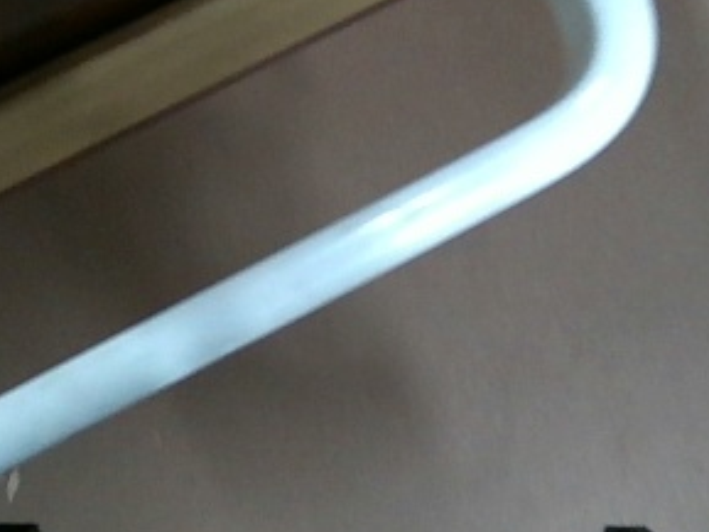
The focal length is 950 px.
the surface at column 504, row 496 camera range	10 inches
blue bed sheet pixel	not in view
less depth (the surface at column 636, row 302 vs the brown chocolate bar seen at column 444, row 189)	not in frame
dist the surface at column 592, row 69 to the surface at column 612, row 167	6 inches
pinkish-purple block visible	false
